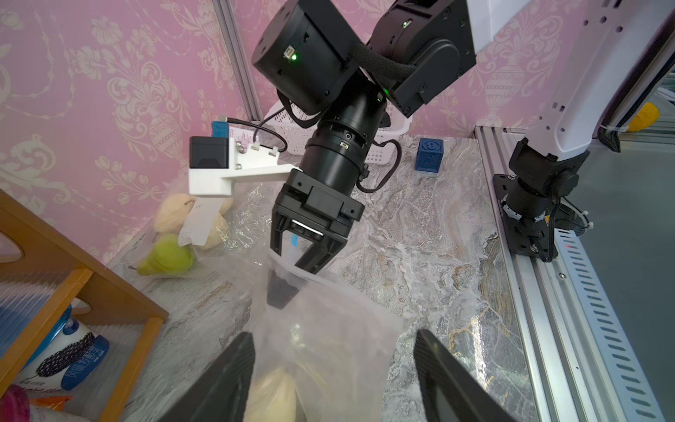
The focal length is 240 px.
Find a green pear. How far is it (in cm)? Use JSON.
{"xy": [169, 258], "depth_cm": 38.7}
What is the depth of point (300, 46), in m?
0.17
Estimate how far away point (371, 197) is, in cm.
53.3
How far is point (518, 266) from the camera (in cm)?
39.9
